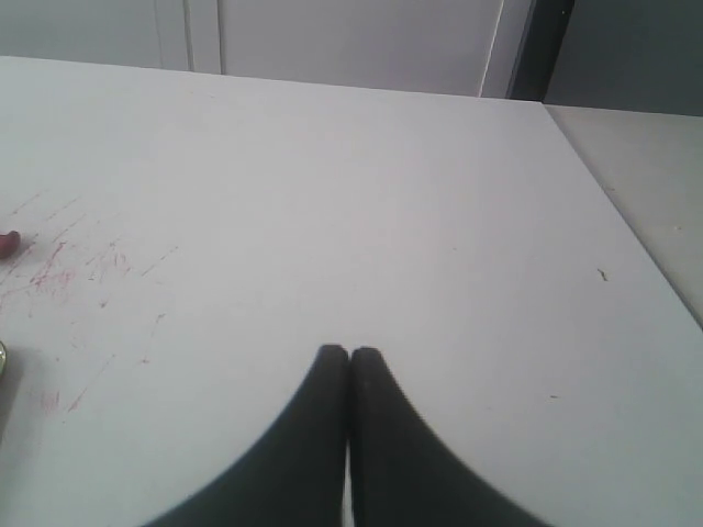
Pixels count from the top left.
(1) What's the camera's distance to pixel (x=601, y=307)? Reply in plain English.
Solution: About 38.8 cm from the camera.
(2) i need the depth for pixel (x=535, y=184)
Reply in plain English.
Solution: The depth is 52.2 cm.
(3) From the camera's viewpoint, is pixel (x=193, y=31) closer in than pixel (x=131, y=494)? (Y/N)
Solution: N
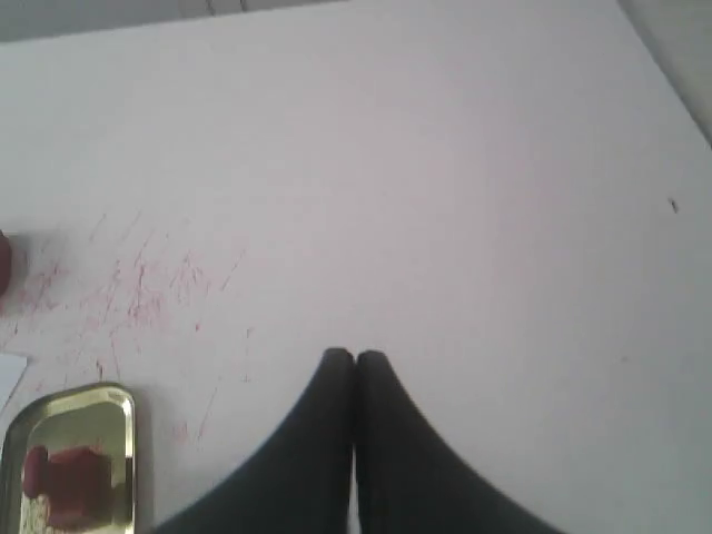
(4) What's the camera's distance to pixel (x=424, y=45)? Reply in plain English.
Solution: About 56.2 cm from the camera.
(5) i need the depth for pixel (x=693, y=492)
Reply in plain English.
Solution: The depth is 29.6 cm.
(6) From the camera's viewpoint, is pixel (x=221, y=256) closer in than pixel (x=353, y=100)? (Y/N)
Solution: Y
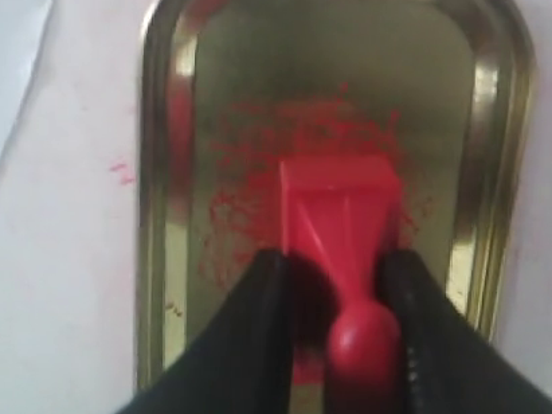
(7) What's the camera's distance to pixel (x=167, y=331)? Reply in plain English.
Solution: About 16.7 cm from the camera.
(8) i need the depth for pixel (x=214, y=366)
Reply in plain English.
Solution: The depth is 8.1 cm.
